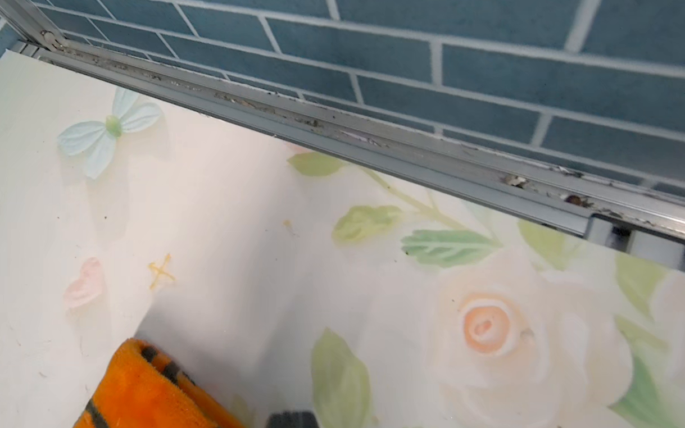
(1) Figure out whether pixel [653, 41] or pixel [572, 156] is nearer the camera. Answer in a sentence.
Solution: Pixel [653, 41] is nearer.
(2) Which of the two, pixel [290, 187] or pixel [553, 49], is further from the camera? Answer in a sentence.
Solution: It's pixel [290, 187].
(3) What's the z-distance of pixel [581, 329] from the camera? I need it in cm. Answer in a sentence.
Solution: It's 20.2 centimetres away.
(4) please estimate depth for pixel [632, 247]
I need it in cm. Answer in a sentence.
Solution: I'd estimate 22.8 centimetres.
